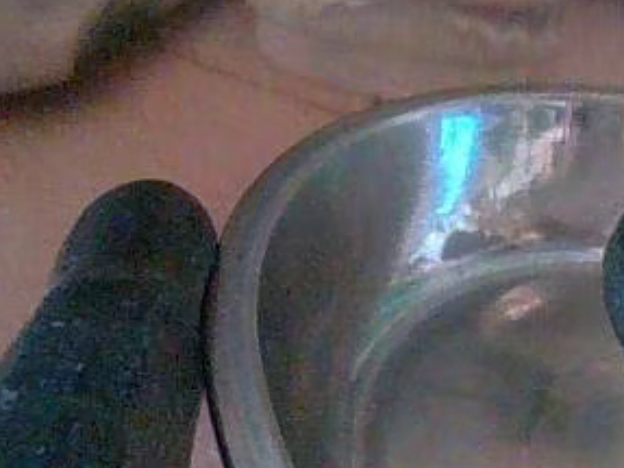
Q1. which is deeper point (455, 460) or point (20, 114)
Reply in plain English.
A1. Farther: point (20, 114)

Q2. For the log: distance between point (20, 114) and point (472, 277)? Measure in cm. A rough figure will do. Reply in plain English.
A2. Estimated: 11cm.

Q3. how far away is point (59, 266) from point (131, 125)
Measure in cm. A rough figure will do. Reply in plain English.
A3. They're about 11cm apart.

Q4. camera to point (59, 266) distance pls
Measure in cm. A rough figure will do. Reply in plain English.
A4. It's about 9cm away.

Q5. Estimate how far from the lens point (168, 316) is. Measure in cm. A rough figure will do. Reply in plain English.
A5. 8cm.

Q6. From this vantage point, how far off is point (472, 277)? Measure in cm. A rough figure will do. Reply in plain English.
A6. About 16cm.

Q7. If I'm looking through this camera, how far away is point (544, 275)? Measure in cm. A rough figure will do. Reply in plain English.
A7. 16cm.

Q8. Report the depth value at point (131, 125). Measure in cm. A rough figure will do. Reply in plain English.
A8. Depth: 19cm.

